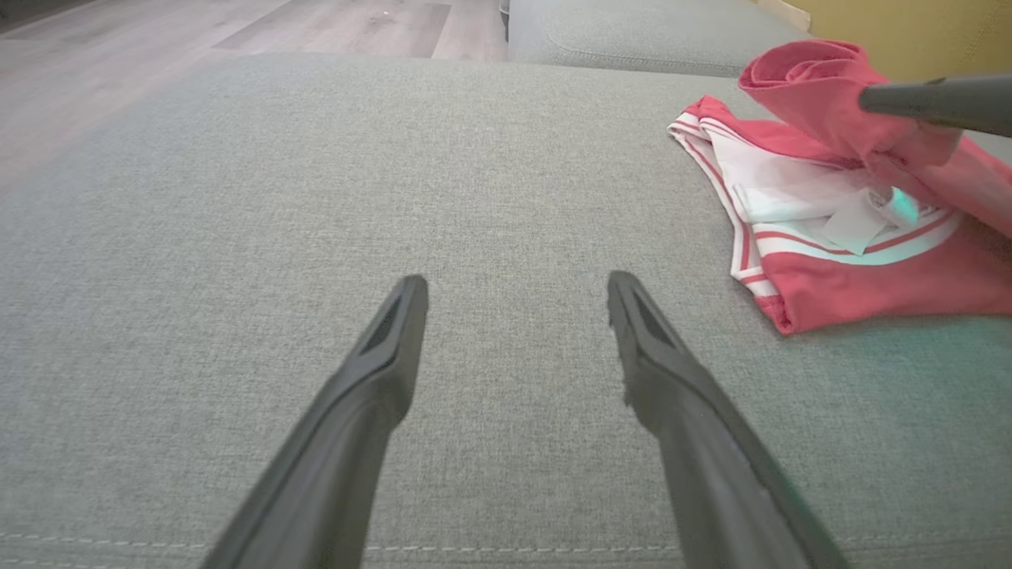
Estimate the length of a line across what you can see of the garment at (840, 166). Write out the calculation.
Actual size ≈ 16.4 cm
Edge pixels: (761, 56), (946, 313)
Apparent size = √((946 − 761)² + (313 − 56)²) = 317 px
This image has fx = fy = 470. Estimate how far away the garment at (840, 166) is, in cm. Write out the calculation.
Distance from the camera = focal length × actual size ÷ apparent size = 470 × 16.4 ÷ 317 = 24.3 cm
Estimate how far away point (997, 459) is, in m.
0.187
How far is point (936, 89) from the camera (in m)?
0.173
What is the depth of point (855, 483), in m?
0.177
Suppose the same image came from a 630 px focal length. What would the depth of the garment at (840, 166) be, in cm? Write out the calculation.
Distance from the camera = focal length × actual size ÷ apparent size = 630 × 16.4 ÷ 317 = 32.6 cm
